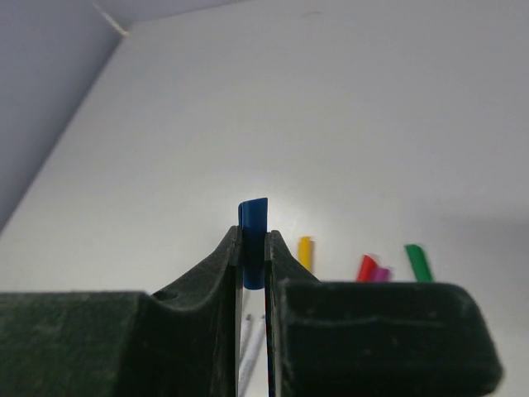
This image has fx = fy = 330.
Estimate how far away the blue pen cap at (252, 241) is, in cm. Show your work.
Actual span ≈ 3.9 cm
Edges: (252, 199), (252, 289)
Span in the image = 289 - 199 = 90 px
Distance from the camera = focal length × actual span / span in the image = 330 × 3.9 / 90 = 14.3 cm
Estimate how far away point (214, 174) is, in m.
0.449
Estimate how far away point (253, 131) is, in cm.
45.4
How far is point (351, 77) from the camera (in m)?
0.422
